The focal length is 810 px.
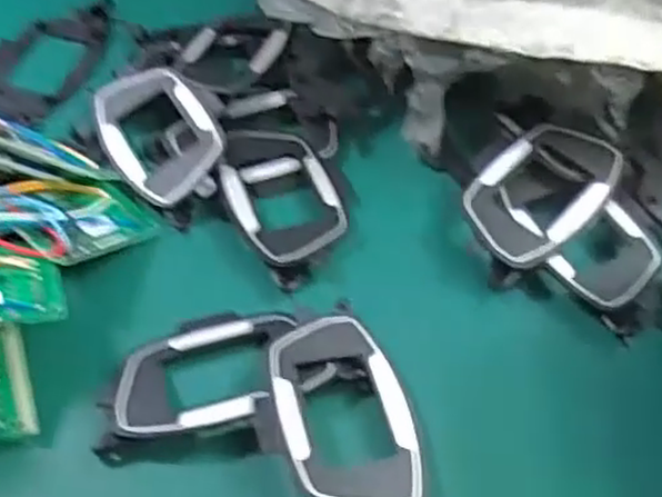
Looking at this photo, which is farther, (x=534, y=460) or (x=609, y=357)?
(x=609, y=357)

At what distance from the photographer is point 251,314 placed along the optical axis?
1.324ft

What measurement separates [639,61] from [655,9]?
0.100 ft

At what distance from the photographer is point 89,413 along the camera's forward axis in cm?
36.8

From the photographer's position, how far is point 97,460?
1.176ft

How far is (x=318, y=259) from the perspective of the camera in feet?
1.40

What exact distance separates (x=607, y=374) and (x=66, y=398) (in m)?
0.25

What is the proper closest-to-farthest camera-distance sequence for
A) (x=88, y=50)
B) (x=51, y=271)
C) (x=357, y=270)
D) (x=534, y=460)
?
1. (x=534, y=460)
2. (x=51, y=271)
3. (x=357, y=270)
4. (x=88, y=50)

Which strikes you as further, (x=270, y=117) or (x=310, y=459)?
(x=270, y=117)

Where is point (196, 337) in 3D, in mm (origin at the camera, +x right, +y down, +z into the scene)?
(-65, 43, 391)

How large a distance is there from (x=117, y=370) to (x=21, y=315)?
0.05 meters

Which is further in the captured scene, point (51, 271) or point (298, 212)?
point (298, 212)

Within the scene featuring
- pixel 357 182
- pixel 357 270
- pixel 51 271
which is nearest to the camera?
pixel 51 271

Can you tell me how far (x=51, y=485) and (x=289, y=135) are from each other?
0.765ft

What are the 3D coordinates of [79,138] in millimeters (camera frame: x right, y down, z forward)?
(-148, -65, 485)

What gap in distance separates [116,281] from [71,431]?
0.09m

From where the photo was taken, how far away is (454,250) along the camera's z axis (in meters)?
0.44

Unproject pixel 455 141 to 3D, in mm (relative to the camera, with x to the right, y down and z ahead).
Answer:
(76, -65, 498)

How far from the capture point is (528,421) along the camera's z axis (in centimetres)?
35.5

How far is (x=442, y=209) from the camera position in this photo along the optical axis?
1.517 ft

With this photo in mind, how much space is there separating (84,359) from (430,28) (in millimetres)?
247

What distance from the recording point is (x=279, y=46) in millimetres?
515

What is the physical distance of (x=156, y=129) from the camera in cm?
48.2
